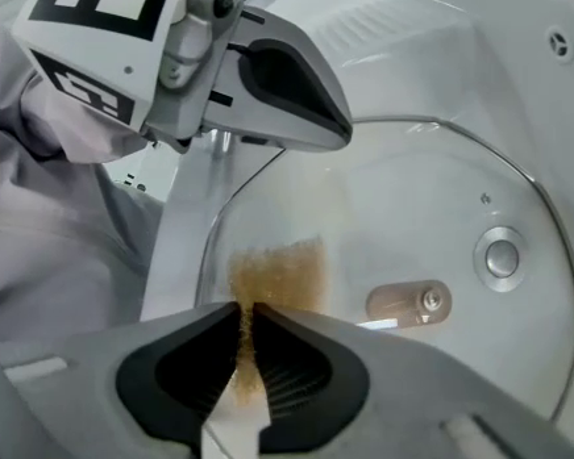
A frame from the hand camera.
Query: The spot at (327, 92) or the spot at (350, 289), which one's closer?
Options: the spot at (350, 289) | the spot at (327, 92)
Result: the spot at (327, 92)
Query: The spot at (352, 211) or the spot at (227, 309), which one's closer?
Options: the spot at (352, 211) | the spot at (227, 309)
Result: the spot at (227, 309)
Query: The spot at (391, 282) or the spot at (238, 128), which one's closer?
Options: the spot at (391, 282) | the spot at (238, 128)
Result: the spot at (238, 128)
Query: Distance, the spot at (350, 289) to the spot at (238, 128)?
Options: 18 inches | 28 inches | 7 inches | 11 inches
Result: 7 inches
